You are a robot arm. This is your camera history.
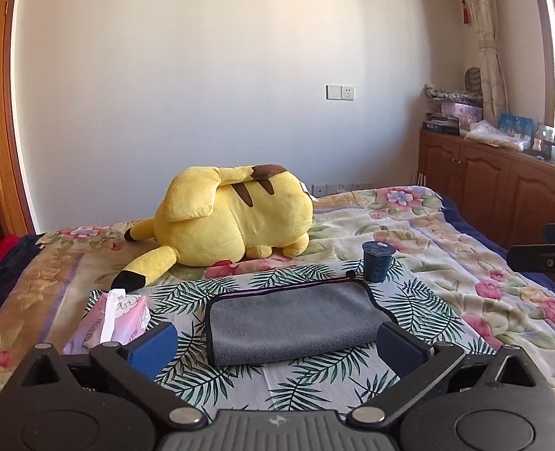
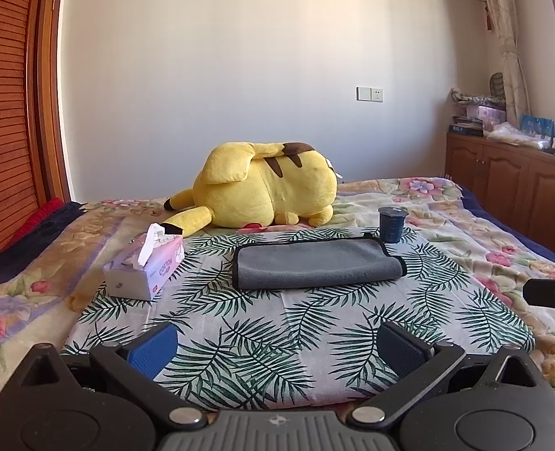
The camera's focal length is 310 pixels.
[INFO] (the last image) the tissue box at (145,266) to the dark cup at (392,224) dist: 19 in
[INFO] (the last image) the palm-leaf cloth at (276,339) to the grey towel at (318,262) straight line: 8 in
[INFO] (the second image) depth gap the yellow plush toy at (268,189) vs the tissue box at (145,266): 14 in
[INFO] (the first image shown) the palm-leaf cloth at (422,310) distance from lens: 19 in
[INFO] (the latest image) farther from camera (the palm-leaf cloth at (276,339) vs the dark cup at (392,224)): the dark cup
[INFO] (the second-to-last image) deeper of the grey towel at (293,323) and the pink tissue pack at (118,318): the grey towel
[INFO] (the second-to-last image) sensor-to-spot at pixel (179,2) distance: 49 in
